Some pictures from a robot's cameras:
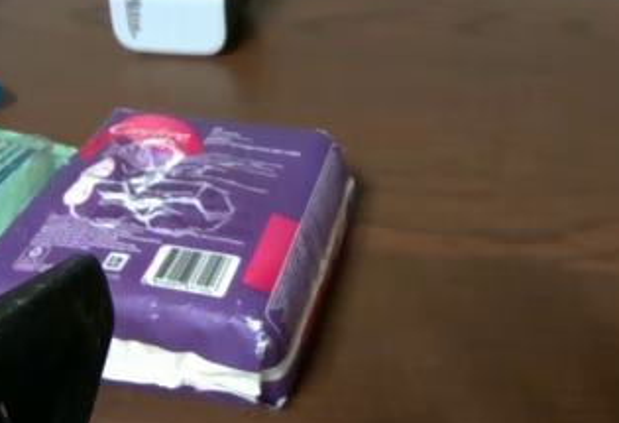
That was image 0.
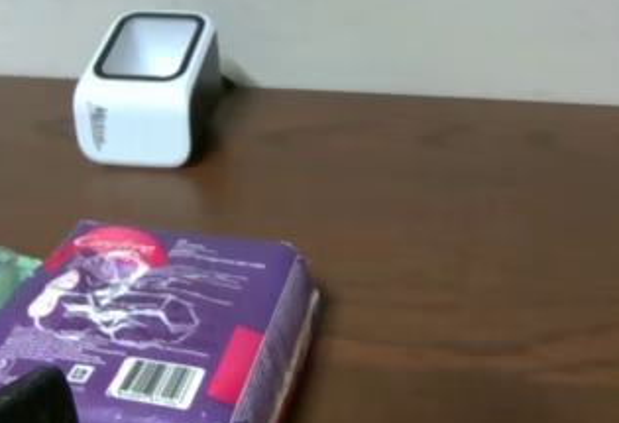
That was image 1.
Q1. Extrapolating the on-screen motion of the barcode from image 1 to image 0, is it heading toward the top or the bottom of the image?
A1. the top

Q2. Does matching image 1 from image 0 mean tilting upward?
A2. yes

